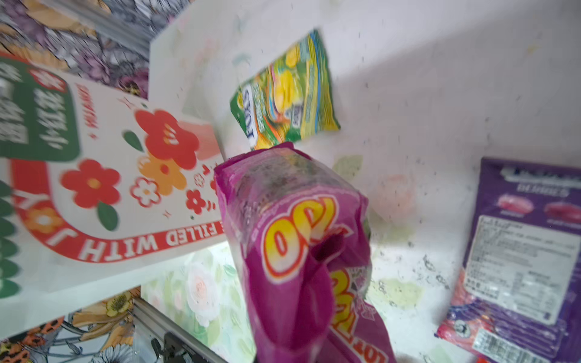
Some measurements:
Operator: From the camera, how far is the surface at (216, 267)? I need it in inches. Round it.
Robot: 15 in.
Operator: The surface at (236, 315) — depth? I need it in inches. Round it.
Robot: 14 in.
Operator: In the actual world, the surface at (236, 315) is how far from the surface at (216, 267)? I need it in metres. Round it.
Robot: 0.09 m.
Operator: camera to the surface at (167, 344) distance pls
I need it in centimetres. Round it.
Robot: 47 cm.
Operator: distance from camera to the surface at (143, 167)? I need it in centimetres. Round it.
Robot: 24 cm.
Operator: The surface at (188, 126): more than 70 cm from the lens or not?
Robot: No.
